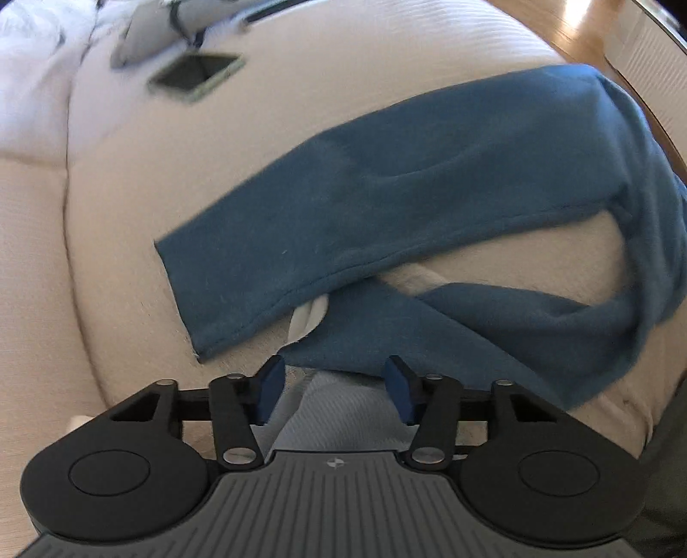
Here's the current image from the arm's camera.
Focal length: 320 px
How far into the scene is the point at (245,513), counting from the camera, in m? 0.044 m
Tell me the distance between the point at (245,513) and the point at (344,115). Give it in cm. 26.0 cm
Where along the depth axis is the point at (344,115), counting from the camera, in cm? 23.2 cm
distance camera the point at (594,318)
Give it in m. 0.158 m
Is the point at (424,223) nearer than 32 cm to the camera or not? yes
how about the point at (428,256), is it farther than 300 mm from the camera no
